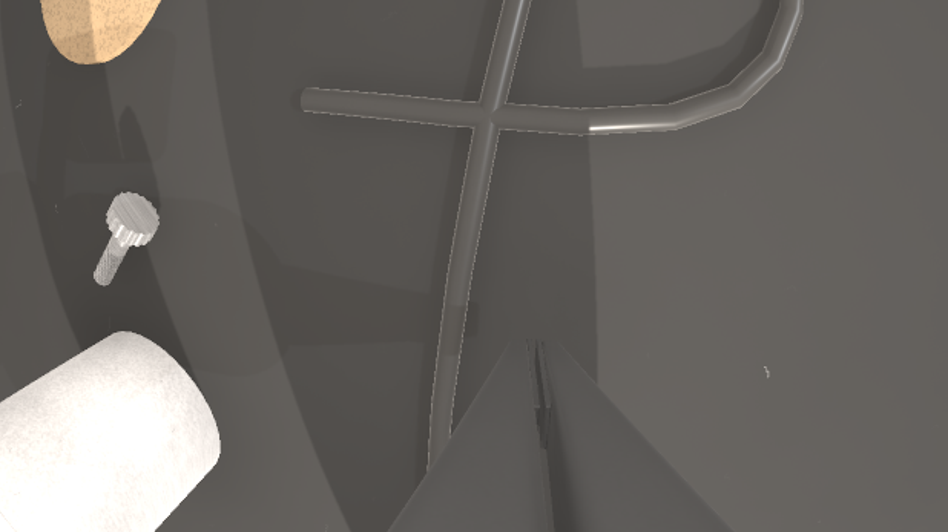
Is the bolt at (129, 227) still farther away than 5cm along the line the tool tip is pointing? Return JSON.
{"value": false}
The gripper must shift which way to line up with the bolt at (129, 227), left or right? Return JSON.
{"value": "left"}
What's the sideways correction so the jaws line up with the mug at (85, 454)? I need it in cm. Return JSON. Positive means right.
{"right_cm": -14.0}
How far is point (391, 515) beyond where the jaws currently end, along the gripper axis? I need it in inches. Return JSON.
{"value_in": 1.2}
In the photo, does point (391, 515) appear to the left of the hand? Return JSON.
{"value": true}
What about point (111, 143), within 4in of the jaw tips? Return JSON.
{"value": false}
